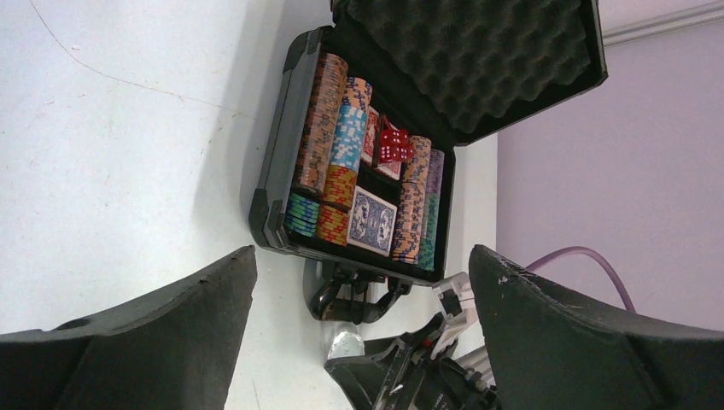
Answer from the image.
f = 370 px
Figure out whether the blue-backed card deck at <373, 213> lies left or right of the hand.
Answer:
Right, that's it.
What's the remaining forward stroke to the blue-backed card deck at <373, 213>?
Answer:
The blue-backed card deck at <373, 213> is 194 millimeters ahead.
